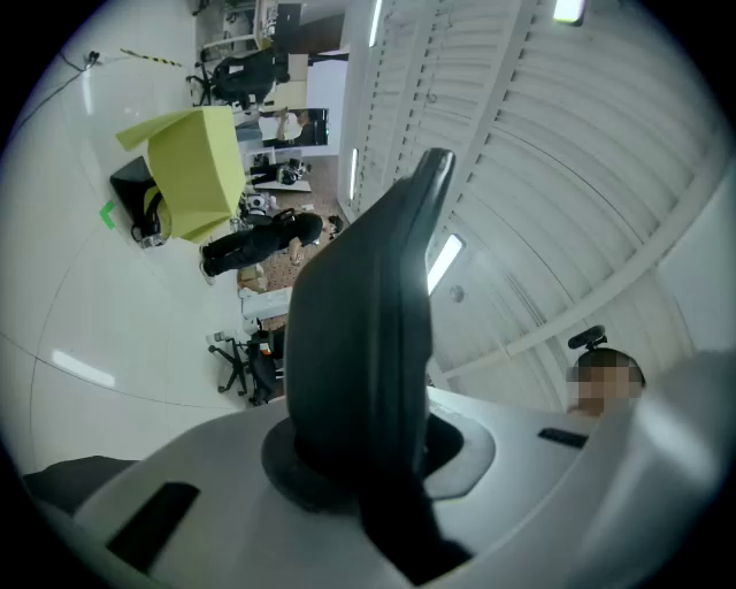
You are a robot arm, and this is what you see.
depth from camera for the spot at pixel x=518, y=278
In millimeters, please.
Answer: It's roughly 1443 millimeters from the lens.
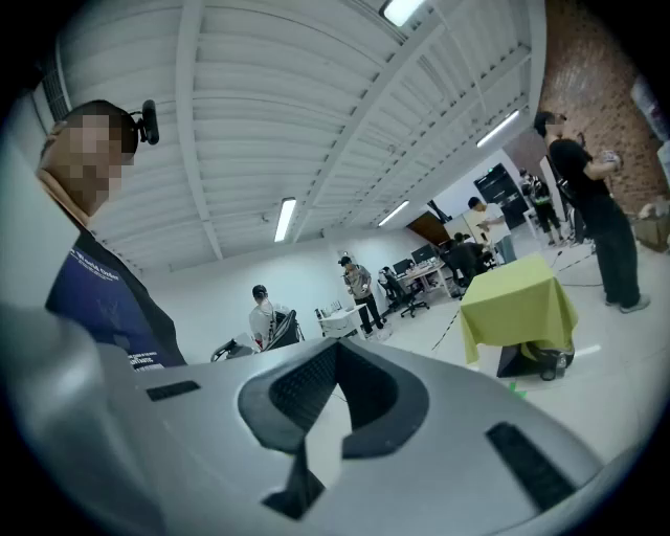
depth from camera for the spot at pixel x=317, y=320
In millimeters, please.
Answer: It's roughly 3504 millimeters from the lens.
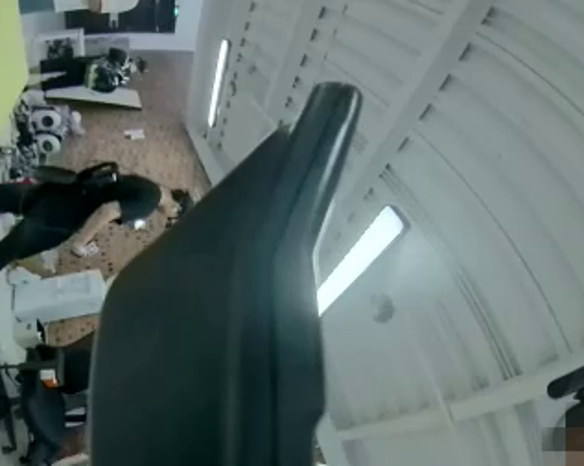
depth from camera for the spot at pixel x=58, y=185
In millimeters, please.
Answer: It's roughly 1370 millimeters from the lens.
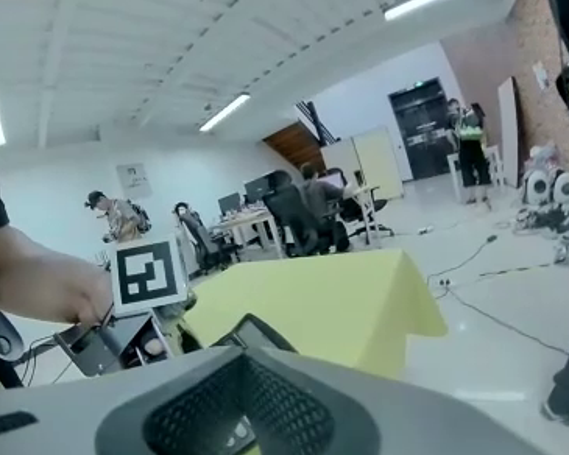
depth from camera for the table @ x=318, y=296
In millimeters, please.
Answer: It's roughly 486 millimeters from the lens.
